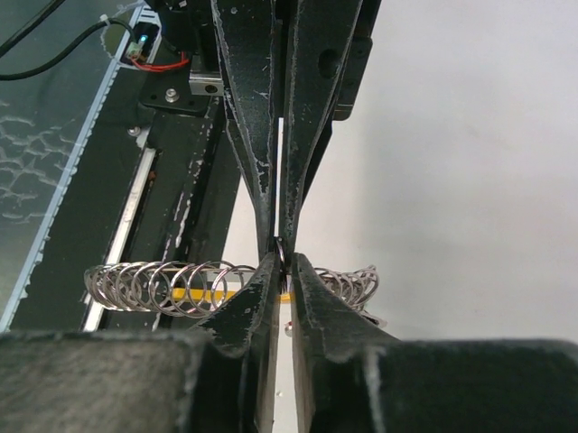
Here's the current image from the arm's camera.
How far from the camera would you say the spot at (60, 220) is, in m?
about 0.352 meters
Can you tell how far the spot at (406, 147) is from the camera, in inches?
about 15.7 inches
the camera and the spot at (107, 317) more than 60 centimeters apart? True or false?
false
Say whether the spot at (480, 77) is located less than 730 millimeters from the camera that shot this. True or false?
true
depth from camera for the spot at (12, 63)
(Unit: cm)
about 41.8 centimeters
